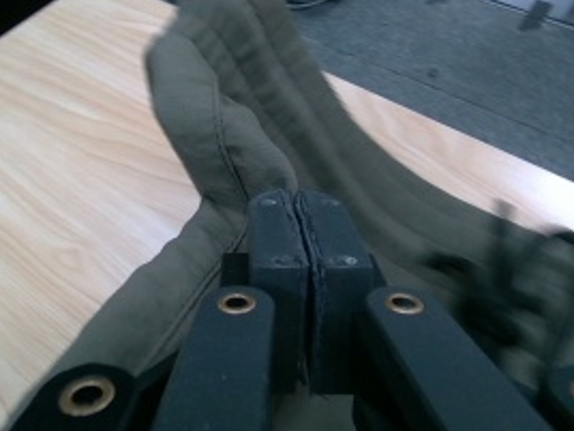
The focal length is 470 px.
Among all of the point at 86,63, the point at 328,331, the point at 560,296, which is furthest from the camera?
the point at 86,63

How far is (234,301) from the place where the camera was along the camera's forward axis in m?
0.071

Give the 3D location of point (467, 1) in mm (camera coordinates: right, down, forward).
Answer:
(542, -646, 1417)

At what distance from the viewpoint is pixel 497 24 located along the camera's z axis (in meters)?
1.353

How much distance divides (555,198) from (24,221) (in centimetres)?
28.7

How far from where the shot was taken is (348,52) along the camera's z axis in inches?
52.52

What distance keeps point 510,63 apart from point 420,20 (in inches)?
11.32

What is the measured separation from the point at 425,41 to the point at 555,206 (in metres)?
1.221

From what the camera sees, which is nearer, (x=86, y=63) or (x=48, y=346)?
(x=48, y=346)

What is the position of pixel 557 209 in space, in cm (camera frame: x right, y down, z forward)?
(13.5, -0.3, 24.3)

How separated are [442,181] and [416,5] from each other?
1.357 m

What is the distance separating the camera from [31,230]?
25.3cm

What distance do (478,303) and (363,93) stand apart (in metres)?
0.149

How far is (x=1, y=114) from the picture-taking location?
303 millimetres

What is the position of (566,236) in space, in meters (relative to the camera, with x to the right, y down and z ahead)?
(0.126, 0.010, 0.220)

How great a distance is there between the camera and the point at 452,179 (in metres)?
0.254

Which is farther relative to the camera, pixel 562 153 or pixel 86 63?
pixel 562 153

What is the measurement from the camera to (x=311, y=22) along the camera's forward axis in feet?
4.632

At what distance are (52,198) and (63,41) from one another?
0.487 feet

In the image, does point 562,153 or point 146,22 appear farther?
point 562,153

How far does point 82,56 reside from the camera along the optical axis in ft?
1.078

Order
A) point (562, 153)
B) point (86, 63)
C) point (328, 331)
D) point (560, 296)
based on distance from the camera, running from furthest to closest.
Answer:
point (562, 153) > point (86, 63) > point (560, 296) > point (328, 331)

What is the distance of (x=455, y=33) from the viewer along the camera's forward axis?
1347 millimetres
